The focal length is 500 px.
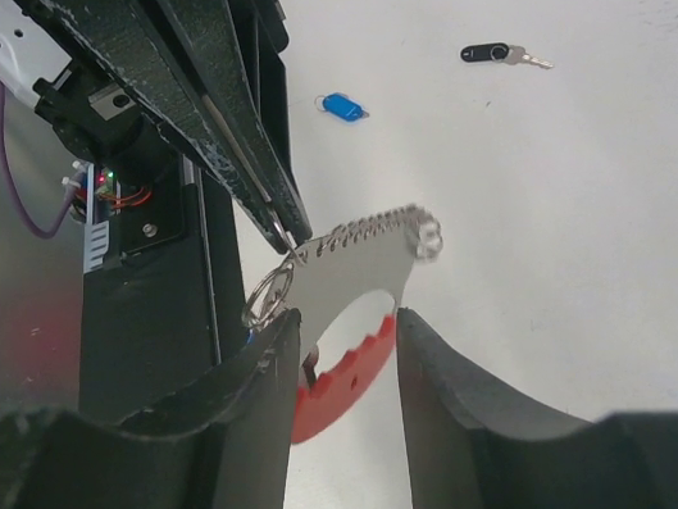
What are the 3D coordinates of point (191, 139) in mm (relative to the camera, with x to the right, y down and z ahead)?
(-42, -33, 144)

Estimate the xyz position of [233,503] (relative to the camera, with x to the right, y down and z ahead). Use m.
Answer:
(-0.015, 0.036, 0.071)

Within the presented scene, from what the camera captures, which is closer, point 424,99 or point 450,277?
point 450,277

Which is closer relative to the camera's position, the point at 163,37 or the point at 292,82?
the point at 163,37

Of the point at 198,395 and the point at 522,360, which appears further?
the point at 522,360

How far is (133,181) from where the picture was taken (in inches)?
20.46

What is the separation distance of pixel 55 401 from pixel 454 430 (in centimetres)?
47.9

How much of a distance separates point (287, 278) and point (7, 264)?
514 millimetres

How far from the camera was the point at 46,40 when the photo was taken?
1.309ft

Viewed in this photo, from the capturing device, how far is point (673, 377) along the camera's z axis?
0.343 meters

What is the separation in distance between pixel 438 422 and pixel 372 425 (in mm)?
313

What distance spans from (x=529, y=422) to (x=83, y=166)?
24.21 inches

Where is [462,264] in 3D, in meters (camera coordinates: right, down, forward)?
(0.104, 0.009, 0.419)

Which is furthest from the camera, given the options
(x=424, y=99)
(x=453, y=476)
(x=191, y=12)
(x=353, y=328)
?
(x=424, y=99)

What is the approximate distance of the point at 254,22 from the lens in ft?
0.570

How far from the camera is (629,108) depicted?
0.446m

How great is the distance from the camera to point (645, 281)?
14.84 inches

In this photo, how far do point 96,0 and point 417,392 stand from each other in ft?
0.410

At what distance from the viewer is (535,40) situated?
507mm

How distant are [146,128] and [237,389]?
0.461 meters

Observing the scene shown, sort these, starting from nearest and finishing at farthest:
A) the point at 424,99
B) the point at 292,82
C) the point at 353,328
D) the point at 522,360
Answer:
the point at 522,360 < the point at 353,328 < the point at 424,99 < the point at 292,82

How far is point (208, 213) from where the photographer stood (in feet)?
1.681

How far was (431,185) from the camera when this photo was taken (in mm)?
461
